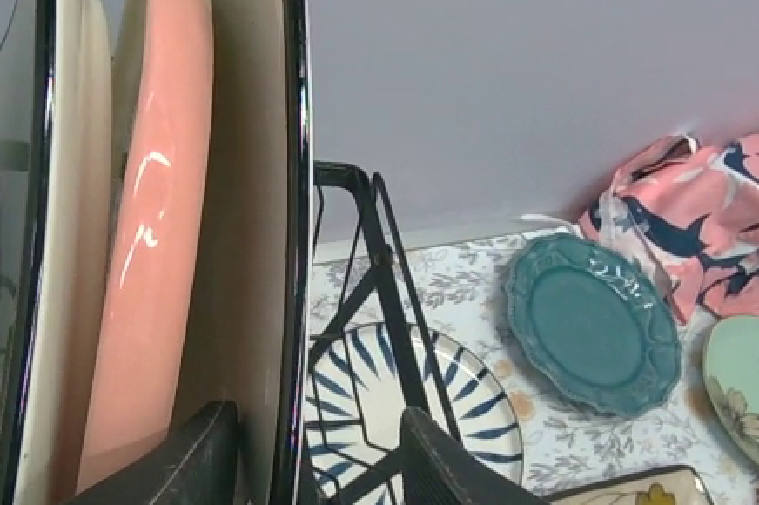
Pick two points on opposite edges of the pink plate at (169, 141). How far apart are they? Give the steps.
Actual span ≈ 1.5 cm
Edge pixels: (119, 207), (201, 214)
Apparent span = sqrt((201 - 119)^2 + (214 - 207)^2) = 82 px
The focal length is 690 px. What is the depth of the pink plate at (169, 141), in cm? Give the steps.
Distance = focal length * actual span / apparent span = 690 * 1.5 / 82 = 12.6 cm
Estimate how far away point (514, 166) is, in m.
0.666
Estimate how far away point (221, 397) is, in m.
0.150
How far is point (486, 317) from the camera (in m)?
0.666
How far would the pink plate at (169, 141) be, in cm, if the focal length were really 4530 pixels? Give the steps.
Distance = focal length * actual span / apparent span = 4530 * 1.5 / 82 = 82.9 cm
